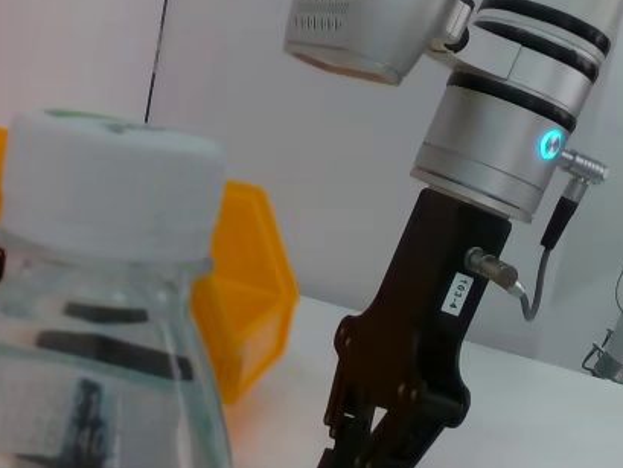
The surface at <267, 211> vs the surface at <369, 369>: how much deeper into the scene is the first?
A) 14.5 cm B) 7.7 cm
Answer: A) 14.5 cm
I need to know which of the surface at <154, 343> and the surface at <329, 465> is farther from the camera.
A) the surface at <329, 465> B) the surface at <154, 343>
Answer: A) the surface at <329, 465>
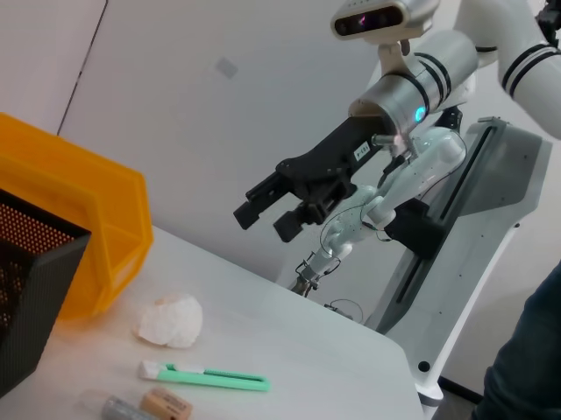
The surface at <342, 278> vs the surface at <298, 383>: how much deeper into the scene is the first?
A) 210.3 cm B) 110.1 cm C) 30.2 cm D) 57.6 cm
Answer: A) 210.3 cm
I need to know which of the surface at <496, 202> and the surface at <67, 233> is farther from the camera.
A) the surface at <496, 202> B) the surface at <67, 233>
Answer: A) the surface at <496, 202>
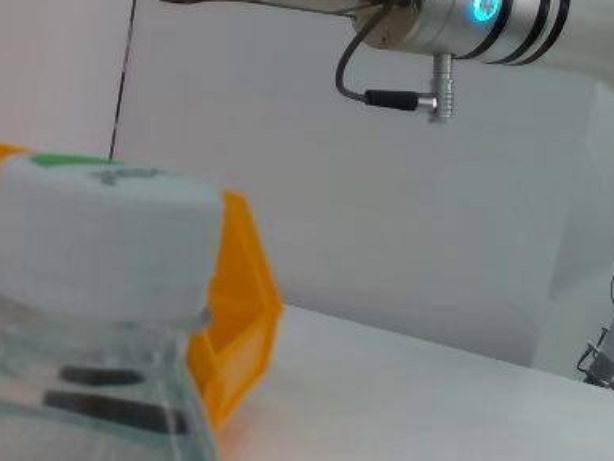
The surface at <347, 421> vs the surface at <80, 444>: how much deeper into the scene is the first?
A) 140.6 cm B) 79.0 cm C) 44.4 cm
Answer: C) 44.4 cm
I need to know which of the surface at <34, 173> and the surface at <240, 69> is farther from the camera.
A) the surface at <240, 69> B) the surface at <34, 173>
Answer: A) the surface at <240, 69>
